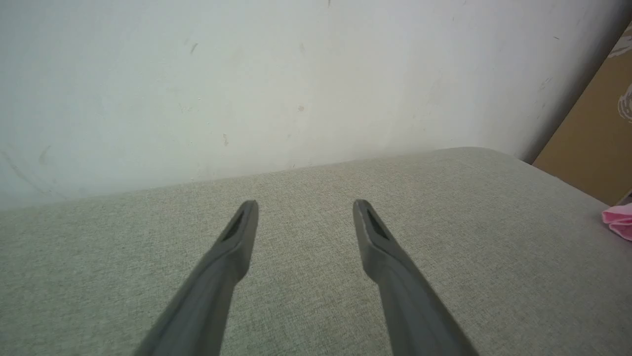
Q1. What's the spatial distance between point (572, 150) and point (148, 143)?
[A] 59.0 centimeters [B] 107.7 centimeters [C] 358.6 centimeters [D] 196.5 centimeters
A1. B

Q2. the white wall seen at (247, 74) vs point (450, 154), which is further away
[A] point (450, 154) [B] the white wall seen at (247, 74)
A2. A

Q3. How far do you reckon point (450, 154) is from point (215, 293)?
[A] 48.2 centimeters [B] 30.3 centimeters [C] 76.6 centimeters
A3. A

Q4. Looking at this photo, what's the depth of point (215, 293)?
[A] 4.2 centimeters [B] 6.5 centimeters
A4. B

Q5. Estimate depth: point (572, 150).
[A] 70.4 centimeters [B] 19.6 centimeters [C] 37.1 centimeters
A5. A

